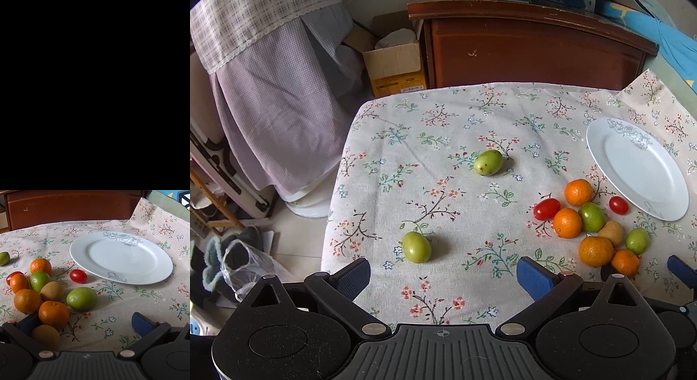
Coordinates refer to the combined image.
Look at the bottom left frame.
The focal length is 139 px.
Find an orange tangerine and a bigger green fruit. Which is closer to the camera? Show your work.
Orange tangerine: pixel (54, 314), depth ≈ 12.8 cm
Bigger green fruit: pixel (82, 298), depth ≈ 15.0 cm
Compare the depths: 12.8 < 15.0
Answer: orange tangerine
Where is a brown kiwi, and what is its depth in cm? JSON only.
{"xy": [46, 335], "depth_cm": 10.0}
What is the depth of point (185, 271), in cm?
22.5
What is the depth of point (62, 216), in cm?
39.0
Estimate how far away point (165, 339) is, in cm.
7.3
